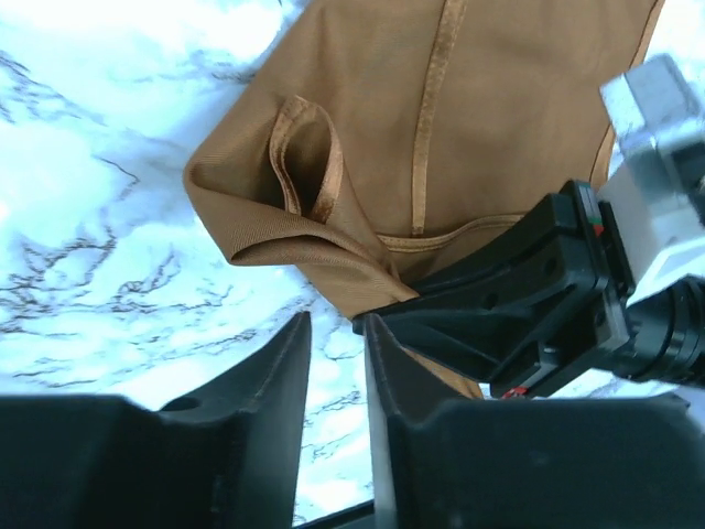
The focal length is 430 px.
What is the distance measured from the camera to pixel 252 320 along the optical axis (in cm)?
22.4

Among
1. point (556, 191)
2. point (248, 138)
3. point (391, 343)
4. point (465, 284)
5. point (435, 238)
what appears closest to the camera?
point (391, 343)

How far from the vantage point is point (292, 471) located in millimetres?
106

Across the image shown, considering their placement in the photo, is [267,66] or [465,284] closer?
[267,66]

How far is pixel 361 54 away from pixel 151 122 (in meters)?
0.093

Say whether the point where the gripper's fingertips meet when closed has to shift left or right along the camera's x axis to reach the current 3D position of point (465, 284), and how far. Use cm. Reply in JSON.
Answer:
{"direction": "right", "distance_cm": 6.0}

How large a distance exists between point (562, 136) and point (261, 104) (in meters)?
0.204

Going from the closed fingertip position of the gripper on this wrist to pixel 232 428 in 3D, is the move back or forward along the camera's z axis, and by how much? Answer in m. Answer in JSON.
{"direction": "back", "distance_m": 0.091}

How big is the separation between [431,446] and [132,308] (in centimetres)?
18.6

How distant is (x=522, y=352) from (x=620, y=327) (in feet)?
0.176

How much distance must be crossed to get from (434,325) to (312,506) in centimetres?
18.5

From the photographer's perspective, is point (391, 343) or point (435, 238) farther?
point (435, 238)

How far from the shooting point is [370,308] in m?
0.231

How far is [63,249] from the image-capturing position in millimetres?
169

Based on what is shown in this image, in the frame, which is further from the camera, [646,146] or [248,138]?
[248,138]

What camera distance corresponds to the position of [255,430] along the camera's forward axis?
0.069 metres

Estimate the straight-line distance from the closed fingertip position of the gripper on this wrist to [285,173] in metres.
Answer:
0.068

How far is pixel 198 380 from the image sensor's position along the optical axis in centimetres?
22.4

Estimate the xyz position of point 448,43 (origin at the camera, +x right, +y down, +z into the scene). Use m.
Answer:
(0.046, -0.112, 0.212)

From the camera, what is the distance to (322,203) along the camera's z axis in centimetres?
17.2

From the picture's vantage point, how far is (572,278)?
162 millimetres

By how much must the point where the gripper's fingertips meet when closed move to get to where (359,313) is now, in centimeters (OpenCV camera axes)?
(0.9, 0.5, 8.7)

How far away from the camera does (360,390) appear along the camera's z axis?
0.287 meters

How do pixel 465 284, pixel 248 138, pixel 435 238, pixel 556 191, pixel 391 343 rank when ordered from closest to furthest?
pixel 391 343 < pixel 248 138 < pixel 465 284 < pixel 435 238 < pixel 556 191

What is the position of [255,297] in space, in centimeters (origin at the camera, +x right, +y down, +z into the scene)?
(-5.1, 1.4, 21.9)

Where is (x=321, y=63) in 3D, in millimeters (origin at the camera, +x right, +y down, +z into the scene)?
(-15, -88, 184)

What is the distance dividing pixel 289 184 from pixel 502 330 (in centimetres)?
12.3
